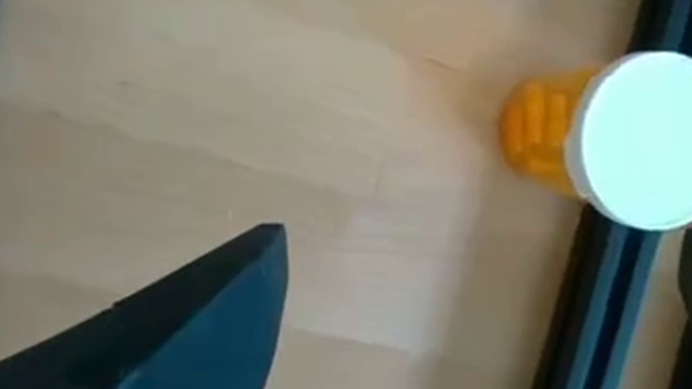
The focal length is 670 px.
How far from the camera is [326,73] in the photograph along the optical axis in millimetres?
209

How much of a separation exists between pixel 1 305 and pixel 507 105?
0.541ft

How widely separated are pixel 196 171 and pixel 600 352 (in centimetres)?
14.4

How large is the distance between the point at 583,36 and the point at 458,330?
0.110m

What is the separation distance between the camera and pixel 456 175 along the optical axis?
0.219 meters

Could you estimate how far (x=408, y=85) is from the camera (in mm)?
213

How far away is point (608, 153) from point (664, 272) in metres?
0.104

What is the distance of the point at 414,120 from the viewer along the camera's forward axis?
215 millimetres

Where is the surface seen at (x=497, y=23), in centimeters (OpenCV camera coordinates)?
(5.1, -5.7, 21.4)

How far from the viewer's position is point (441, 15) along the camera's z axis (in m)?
0.211

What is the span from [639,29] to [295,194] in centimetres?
13.1

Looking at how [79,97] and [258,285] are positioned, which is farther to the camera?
[79,97]

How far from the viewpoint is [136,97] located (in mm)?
202

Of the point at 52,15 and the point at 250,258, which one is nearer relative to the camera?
the point at 250,258

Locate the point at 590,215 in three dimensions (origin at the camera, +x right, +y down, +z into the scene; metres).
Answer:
(0.084, 0.007, 0.222)

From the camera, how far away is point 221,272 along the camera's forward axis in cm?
8.9

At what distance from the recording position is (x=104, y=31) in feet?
0.649

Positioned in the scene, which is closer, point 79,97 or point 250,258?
point 250,258

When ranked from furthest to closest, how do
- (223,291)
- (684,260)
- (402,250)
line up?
1. (402,250)
2. (684,260)
3. (223,291)

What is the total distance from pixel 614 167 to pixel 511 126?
0.058 metres

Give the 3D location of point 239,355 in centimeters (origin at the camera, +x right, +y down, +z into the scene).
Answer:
(-1.3, 2.1, 9.0)

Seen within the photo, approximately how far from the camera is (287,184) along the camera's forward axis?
0.212m

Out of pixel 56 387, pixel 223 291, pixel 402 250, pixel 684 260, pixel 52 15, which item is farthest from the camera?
pixel 402 250
